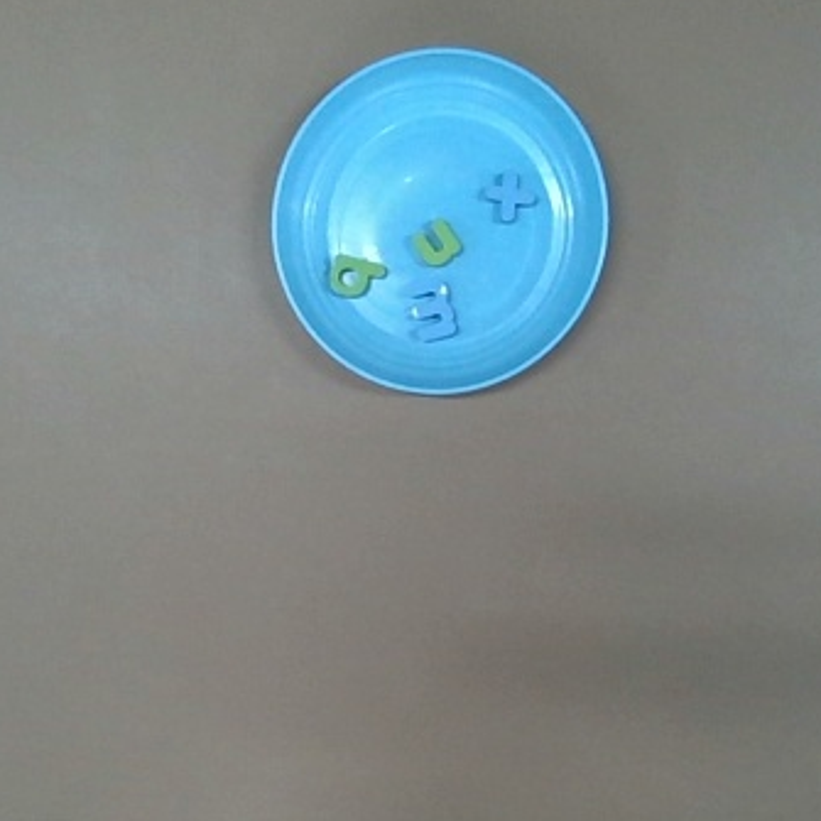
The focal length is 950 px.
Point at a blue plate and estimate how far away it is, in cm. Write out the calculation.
Position in the image: (371, 162)
Edge pixels: (441, 50), (441, 395)
Apparent size = 395 - 50 = 345 px
Real size ~ 20.1 cm
Distance from the camera = focal length * real size / apparent size = 950 * 20.1 / 345 = 55.3 cm
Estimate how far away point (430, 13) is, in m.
0.569
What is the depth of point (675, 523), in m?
0.610
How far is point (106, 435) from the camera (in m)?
0.623
